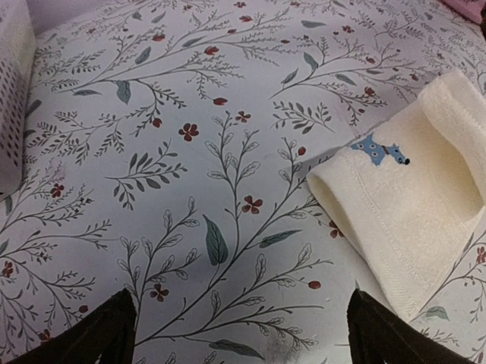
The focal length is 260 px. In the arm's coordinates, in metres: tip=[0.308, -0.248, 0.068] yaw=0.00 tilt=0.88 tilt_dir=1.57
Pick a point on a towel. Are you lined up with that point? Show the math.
Towel: at (402, 191)
Spot straight below the gripper: (242, 303)
Error right in the picture ≈ 0.119 m
Error up in the picture ≈ 0.068 m
Picture right, in the arm's axes = (cos(yaw), sin(yaw)) = (cos(0.00), sin(0.00)) = (1.000, 0.000)
Picture up, in the arm's axes = (-sin(yaw), cos(yaw)) = (0.000, 1.000)
Move = error right * picture right + error up * picture up = 0.119 * (1.000, 0.000) + 0.068 * (0.000, 1.000) = (0.119, 0.068) m
Target = tip + move = (0.308, -0.248) + (0.119, 0.068) = (0.427, -0.180) m
Distance to move = sqrt(0.119^2 + 0.068^2) = 0.137 m
Lined up (within 0.02 m)? 0.137 >= 0.02, so no
